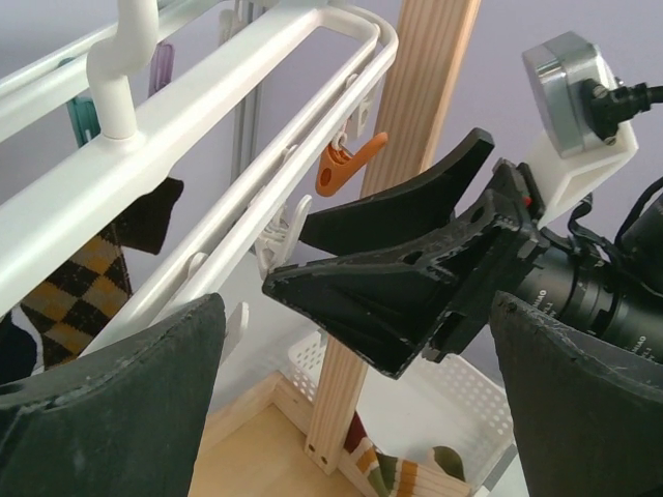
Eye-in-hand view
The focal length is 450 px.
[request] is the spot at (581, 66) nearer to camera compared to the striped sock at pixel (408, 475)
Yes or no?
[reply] yes
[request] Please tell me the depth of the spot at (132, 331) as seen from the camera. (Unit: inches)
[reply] approximately 5.3in
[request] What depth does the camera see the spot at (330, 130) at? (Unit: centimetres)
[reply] approximately 20.0cm
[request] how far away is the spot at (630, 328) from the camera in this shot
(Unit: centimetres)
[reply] approximately 20.1cm
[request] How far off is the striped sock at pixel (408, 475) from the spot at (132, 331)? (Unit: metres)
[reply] approximately 0.454m
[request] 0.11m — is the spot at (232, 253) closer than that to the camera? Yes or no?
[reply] no
